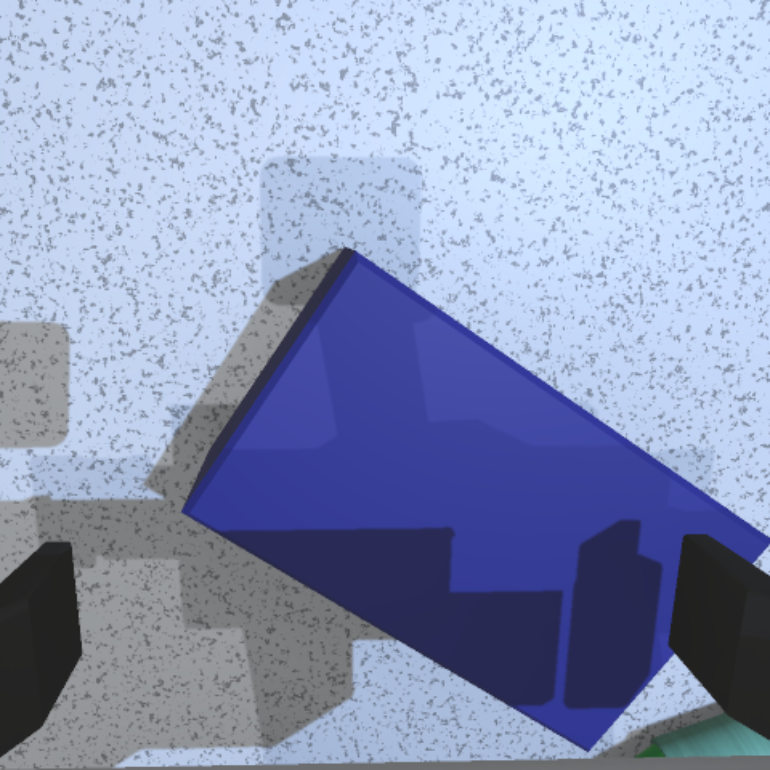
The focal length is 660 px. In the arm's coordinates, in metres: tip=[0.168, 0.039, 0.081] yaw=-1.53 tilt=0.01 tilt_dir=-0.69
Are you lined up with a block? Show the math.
Block: pixel (459, 504)
Spot straight below the gripper: (372, 561)
Error right in the image ≈ 0.015 m
Error up in the image ≈ 0.010 m
Image right, in the arm's axes = (cos(yaw), sin(yaw)) = (cos(-1.53), sin(-1.53)) = (0.041, -0.999)
Image up, in the arm's axes = (-sin(yaw), cos(yaw)) = (0.999, 0.041)
Move = error right × image right + error up × image up = 0.015 × (0.041, -0.999) + 0.010 × (0.999, 0.041) = (0.011, -0.015) m
Goal = tip + move = (0.168, 0.039) + (0.011, -0.015) = (0.179, 0.024) m
Length of the move = √(0.011² + (-0.015)²) = 0.019 m
Lined up (within 0.02 m)? 0.019 < 0.02, so yes
